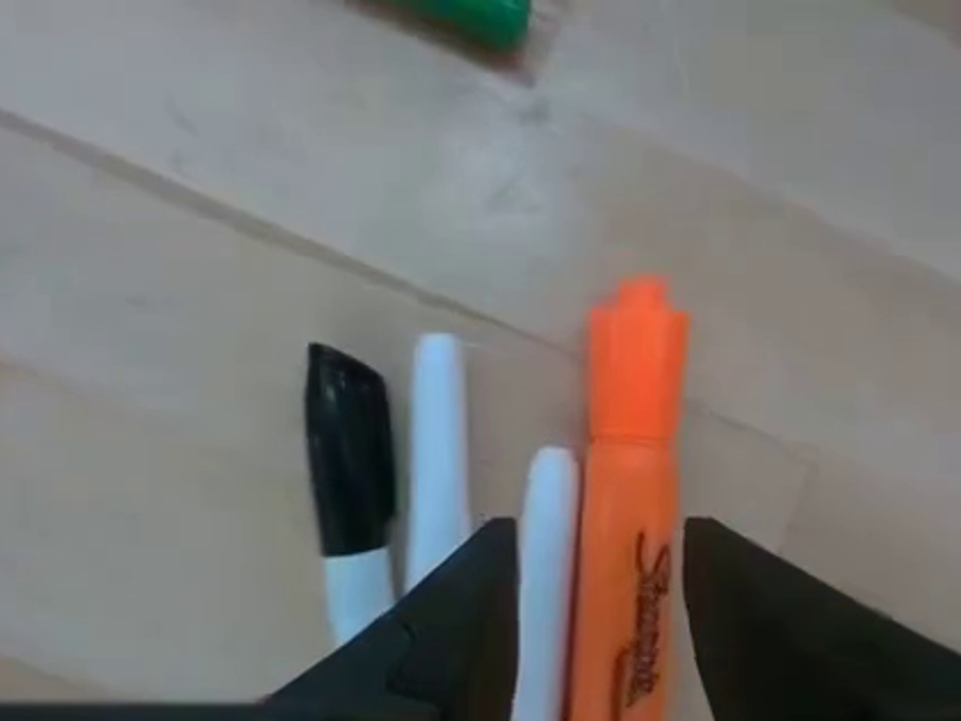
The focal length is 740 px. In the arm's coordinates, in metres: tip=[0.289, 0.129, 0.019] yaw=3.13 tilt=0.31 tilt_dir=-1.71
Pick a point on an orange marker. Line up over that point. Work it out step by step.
Orange marker: pixel (635, 327)
Going straight down, the gripper lands at: (584, 512)
Gap right in the picture ≈ 0.010 m
Gap up in the picture ≈ 0.032 m
Picture right, in the arm's axes = (cos(yaw), sin(yaw)) = (cos(3.13), sin(3.13)) = (-1.000, 0.012)
Picture up, in the arm's axes = (-sin(yaw), cos(yaw)) = (-0.012, -1.000)
Move = gap right × picture right + gap up × picture up = 0.010 × (-1.000, 0.012) + 0.032 × (-0.012, -1.000) = (-0.010, -0.032) m
New position = tip + move = (0.289, 0.129) + (-0.010, -0.032) = (0.279, 0.097) m
Length of the move = √((-0.010)² + (-0.032)²) = 0.034 m
Lined up already (within 0.02 m)? 0.034 ≥ 0.02, so no
